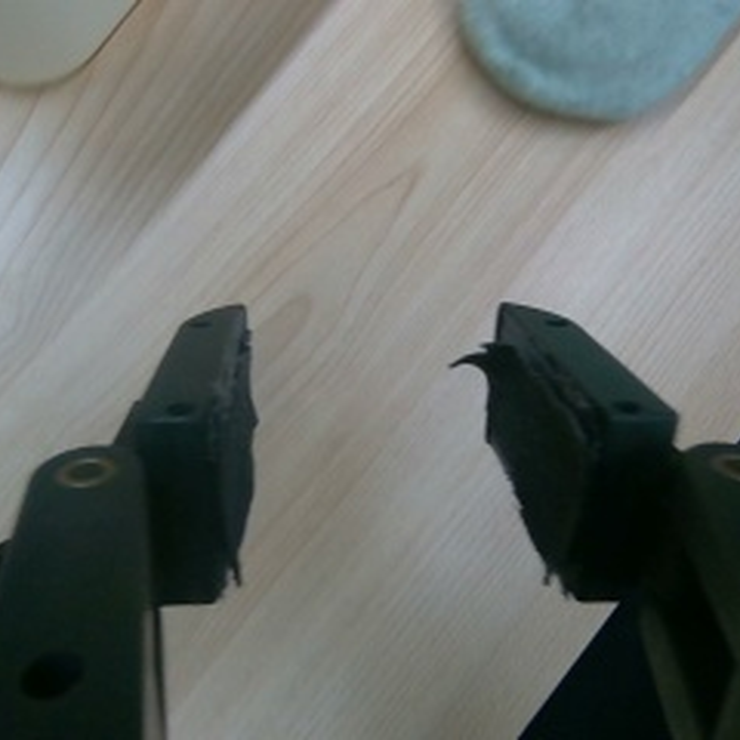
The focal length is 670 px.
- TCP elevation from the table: 7.7 centimeters.
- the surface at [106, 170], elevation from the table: 0.0 centimeters.
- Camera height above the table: 18.9 centimeters.
